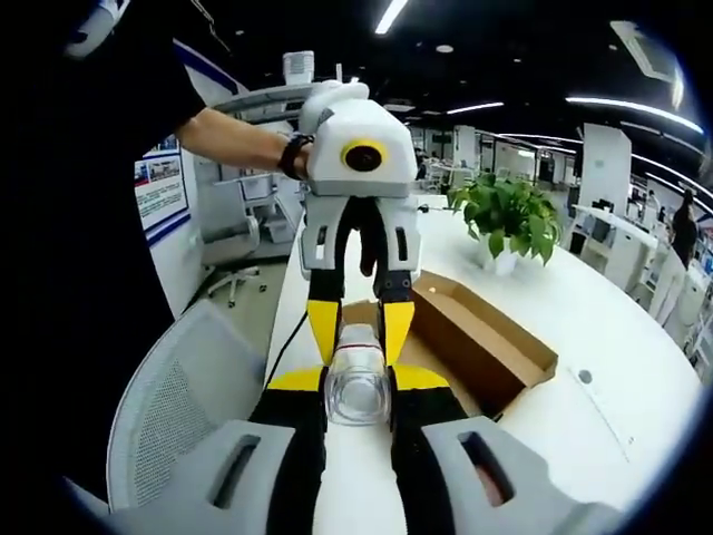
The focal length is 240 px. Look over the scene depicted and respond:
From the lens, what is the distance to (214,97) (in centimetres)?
191.9

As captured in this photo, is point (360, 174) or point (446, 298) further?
point (446, 298)

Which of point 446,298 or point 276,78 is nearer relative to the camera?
point 446,298

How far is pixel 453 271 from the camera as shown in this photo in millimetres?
672

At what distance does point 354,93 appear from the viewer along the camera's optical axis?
135 mm

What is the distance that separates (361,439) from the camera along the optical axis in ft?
0.854

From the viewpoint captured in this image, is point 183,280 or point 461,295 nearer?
point 461,295

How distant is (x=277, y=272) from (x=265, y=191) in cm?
84.9

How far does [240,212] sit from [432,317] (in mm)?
2006

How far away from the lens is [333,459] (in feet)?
0.760

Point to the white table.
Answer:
(580, 425)

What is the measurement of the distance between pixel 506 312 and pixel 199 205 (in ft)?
8.021

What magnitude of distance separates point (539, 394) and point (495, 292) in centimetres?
32.8

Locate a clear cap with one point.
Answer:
(357, 387)

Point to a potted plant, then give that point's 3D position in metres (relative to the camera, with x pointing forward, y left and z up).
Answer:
(511, 219), at (0.521, -0.410, 0.118)

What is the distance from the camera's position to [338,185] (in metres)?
0.158

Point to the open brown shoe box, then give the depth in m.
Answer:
(489,344), 0.314 m

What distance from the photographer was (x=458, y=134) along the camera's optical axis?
510.8cm

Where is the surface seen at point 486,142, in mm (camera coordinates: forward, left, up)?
(4875, -3352, 3165)

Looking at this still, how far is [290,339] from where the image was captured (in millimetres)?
447

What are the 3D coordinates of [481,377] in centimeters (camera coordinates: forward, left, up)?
(29.3, -19.0, -17.5)
